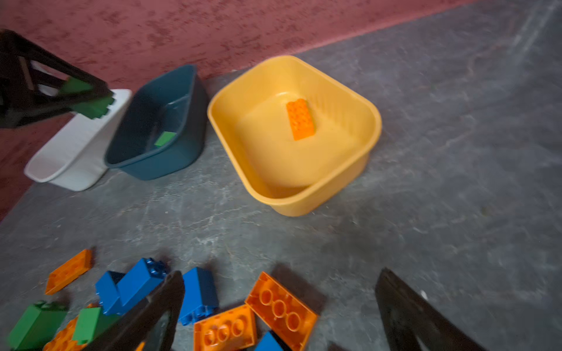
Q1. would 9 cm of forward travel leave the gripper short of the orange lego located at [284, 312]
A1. no

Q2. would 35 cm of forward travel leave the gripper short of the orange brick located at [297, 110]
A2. no

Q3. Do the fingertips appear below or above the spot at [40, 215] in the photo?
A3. below

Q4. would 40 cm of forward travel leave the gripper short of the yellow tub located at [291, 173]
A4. no

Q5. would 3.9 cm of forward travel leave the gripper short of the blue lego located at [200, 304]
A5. yes

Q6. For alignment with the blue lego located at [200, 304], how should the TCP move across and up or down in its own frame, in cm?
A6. 7.6 cm to the left / 11.3 cm down

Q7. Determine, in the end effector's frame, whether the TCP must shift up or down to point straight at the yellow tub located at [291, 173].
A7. down

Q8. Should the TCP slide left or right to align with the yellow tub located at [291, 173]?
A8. right

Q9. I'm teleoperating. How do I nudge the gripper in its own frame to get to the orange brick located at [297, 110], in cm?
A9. 3.5 cm to the right / 2.6 cm up / 25.6 cm forward

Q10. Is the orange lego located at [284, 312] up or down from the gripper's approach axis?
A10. down

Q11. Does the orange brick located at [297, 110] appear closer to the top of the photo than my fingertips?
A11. yes

